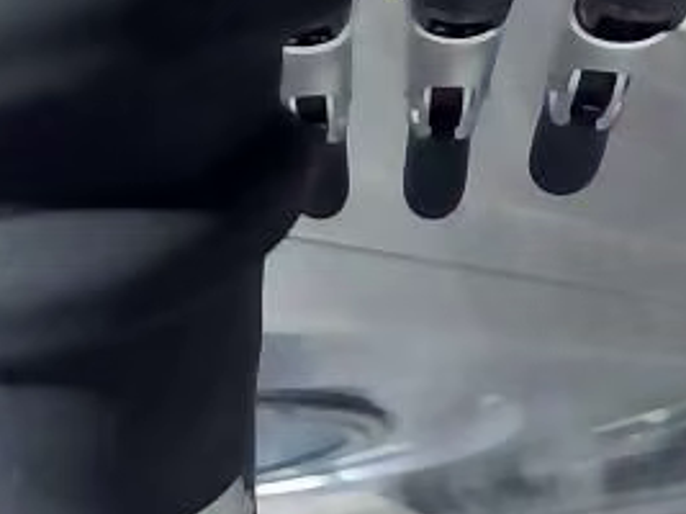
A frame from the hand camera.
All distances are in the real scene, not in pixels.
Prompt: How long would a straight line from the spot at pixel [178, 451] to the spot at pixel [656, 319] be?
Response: That's roughly 0.35 m.

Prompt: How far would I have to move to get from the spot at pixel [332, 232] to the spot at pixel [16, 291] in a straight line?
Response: That's roughly 0.19 m.

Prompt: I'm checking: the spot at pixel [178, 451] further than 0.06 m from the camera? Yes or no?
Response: yes

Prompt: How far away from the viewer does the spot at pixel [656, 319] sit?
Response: About 0.38 m.

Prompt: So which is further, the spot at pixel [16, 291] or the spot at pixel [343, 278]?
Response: The spot at pixel [343, 278] is the more distant one.

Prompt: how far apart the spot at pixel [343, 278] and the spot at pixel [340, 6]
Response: Roughly 0.19 m in a straight line.

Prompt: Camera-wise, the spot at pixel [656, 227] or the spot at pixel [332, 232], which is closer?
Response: That would be the spot at pixel [332, 232].

